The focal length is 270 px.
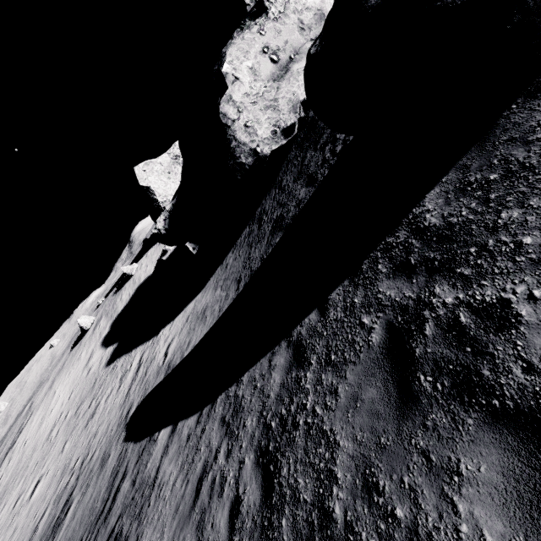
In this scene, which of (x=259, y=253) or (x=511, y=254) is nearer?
(x=511, y=254)

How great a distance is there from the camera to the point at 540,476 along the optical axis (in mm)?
1951

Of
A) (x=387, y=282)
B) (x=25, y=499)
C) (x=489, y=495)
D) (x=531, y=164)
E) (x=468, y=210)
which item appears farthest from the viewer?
(x=25, y=499)

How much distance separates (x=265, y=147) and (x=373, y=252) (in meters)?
11.1

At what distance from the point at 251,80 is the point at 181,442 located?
54.1 ft

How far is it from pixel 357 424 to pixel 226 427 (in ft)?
14.3

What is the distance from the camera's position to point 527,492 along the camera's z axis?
1963 millimetres

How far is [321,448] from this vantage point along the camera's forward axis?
3.85 m

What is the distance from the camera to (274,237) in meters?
11.4

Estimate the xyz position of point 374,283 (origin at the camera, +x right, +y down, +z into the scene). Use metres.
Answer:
(1.82, 0.23, 4.72)

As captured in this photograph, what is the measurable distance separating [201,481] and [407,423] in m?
5.59

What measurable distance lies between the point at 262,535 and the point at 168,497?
4.67 meters

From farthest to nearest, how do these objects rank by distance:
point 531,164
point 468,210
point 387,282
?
1. point 387,282
2. point 468,210
3. point 531,164

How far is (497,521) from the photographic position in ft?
6.60

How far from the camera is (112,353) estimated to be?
26.5 m

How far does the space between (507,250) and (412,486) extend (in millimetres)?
2662

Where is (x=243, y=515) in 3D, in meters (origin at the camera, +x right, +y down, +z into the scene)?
(-0.47, 4.15, 4.59)

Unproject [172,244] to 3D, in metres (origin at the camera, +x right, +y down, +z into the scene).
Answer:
(-6.99, -1.83, 19.19)

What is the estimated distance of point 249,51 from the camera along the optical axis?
14.2 metres

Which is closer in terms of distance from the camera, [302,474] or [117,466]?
[302,474]

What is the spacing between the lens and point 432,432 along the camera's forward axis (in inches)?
106

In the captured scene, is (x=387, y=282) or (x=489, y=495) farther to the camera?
(x=387, y=282)

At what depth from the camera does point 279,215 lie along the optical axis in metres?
12.3
